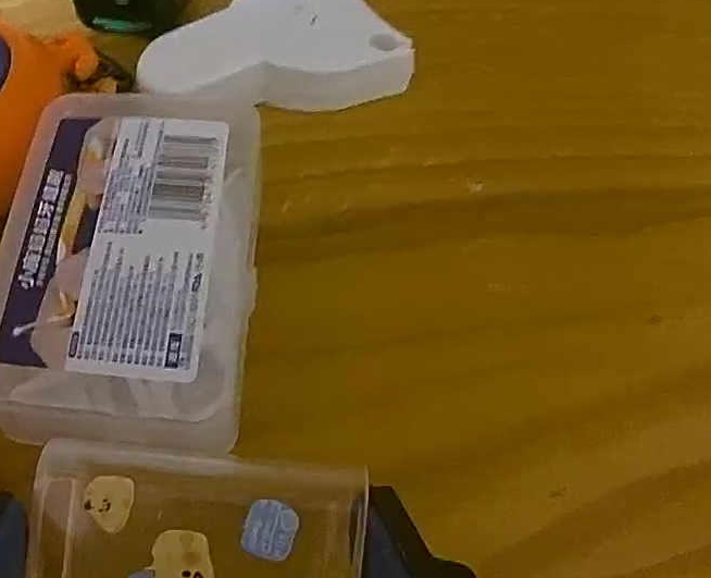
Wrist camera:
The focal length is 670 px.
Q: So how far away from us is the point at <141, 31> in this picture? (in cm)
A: approx. 20.8 centimeters
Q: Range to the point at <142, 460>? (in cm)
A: approx. 10.6 centimeters
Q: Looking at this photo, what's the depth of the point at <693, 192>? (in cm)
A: approx. 21.3 centimeters
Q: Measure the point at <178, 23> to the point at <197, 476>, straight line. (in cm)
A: approx. 17.3 centimeters
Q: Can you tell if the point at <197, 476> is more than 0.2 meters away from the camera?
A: no
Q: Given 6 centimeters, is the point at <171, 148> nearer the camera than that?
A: no
